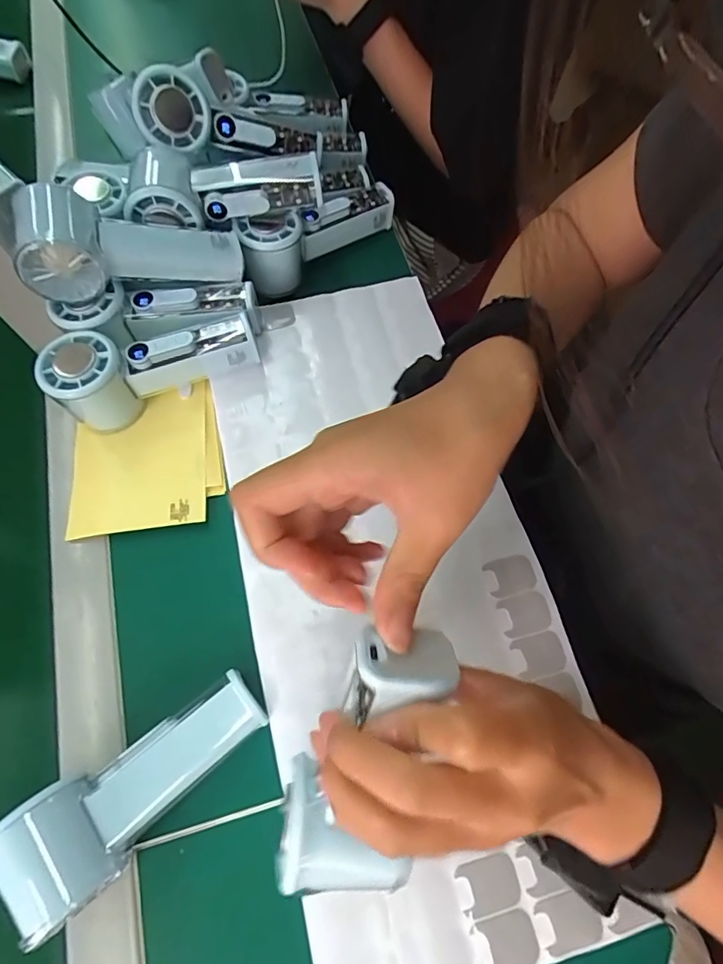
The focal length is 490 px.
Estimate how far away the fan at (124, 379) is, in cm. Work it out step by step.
Edges: (39, 388), (259, 361)
Actual size ≈ 17.2 cm
Size in the image = √((259 − 39)² + (388 − 361)²) = 222 px
Depth = focal length × actual size ÷ size in the image = 490 × 17.2 ÷ 222 = 38.0 cm
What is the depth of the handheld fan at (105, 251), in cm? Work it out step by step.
Edges: (11, 254), (242, 254)
Actual size ≈ 17.5 cm
Size in the image = 242 − 11 = 231 px
Depth = focal length × actual size ÷ size in the image = 490 × 17.5 ÷ 231 = 37.1 cm
